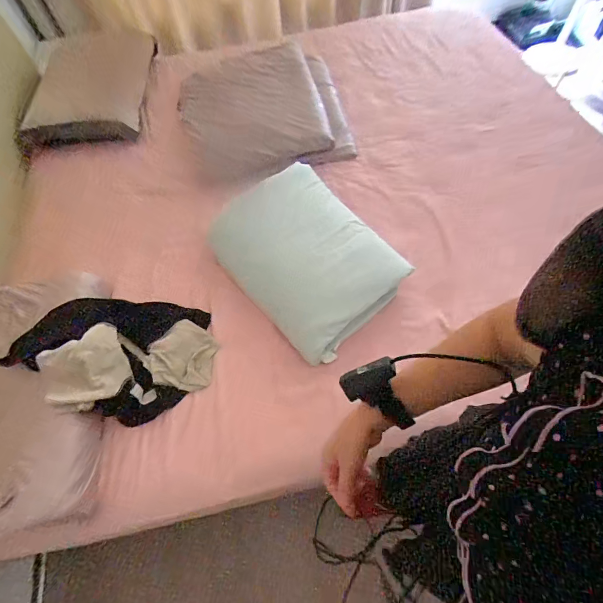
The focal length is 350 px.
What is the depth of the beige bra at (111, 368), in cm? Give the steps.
Edges: (42, 377), (218, 345)
Actual size: about 43.1 cm
Apparent size = sqrt((218 - 42)^2 + (377 - 345)^2) = 179 px
Depth = focal length * actual size / apparent size = 350 * 43.1 / 179 = 84.3 cm
